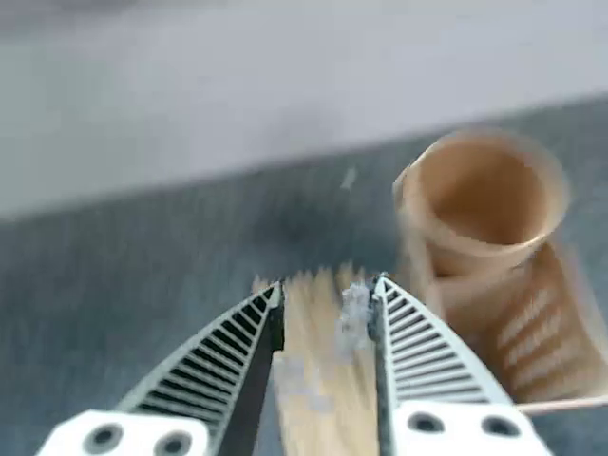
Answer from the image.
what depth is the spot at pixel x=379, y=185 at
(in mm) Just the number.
439
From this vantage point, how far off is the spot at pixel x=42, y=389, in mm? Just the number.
373
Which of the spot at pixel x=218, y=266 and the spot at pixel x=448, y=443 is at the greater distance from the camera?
spot at pixel x=218, y=266
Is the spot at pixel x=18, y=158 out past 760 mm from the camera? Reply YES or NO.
NO.
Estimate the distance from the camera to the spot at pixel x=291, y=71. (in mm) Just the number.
392
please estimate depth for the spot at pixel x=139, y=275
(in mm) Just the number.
420
